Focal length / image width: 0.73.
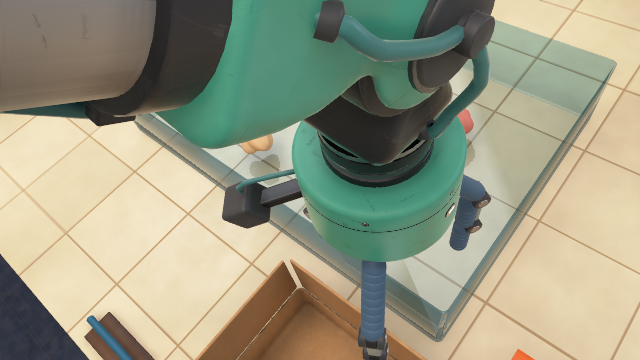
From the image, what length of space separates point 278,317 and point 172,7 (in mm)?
599

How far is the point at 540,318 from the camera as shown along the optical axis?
64.2 cm

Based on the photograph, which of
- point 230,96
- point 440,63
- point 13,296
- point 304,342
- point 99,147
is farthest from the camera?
point 13,296

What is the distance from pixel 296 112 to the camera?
13.2cm

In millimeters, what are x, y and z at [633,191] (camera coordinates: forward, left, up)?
(723, -483, -18)

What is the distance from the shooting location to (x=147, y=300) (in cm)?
74.4

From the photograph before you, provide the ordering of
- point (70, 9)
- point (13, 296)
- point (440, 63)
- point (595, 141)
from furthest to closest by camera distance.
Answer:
point (13, 296), point (595, 141), point (440, 63), point (70, 9)

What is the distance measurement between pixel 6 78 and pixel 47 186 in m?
0.950

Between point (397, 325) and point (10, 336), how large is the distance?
162.4 centimetres

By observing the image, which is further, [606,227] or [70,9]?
[606,227]

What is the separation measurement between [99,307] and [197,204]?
0.225 metres

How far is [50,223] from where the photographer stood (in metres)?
0.857

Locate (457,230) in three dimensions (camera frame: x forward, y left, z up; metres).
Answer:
(0.403, -0.118, -0.043)

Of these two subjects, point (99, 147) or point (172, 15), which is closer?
point (172, 15)

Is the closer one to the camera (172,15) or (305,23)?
(172,15)

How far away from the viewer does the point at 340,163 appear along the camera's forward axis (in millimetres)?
243

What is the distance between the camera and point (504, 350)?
0.627 metres

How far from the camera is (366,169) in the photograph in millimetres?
237

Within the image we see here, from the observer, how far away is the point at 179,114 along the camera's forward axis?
0.124m

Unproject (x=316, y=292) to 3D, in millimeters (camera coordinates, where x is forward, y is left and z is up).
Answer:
(614, 5, -147)

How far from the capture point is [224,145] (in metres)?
0.122

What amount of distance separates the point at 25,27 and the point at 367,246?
8.53 inches
